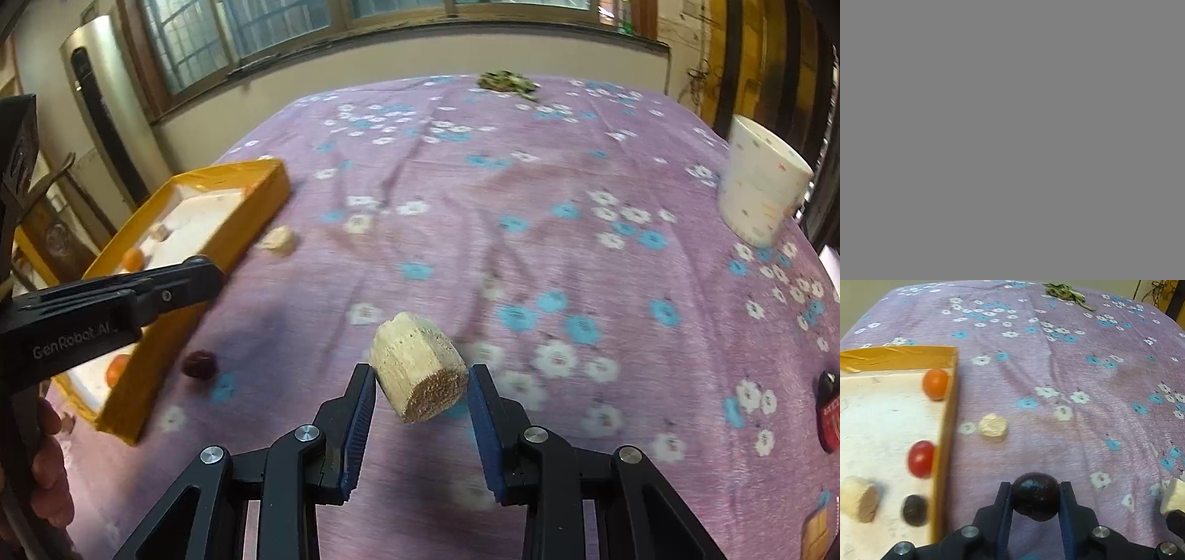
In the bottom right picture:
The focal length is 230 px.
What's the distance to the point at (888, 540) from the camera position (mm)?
approx. 145 millimeters
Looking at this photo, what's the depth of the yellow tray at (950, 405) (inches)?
approx. 8.0 inches
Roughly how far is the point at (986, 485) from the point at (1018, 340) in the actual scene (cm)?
approx. 24.7 centimeters
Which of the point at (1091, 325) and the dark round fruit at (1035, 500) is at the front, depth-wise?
the dark round fruit at (1035, 500)
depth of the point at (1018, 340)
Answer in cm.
approx. 34.8 centimeters
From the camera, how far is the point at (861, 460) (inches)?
approx. 7.4 inches
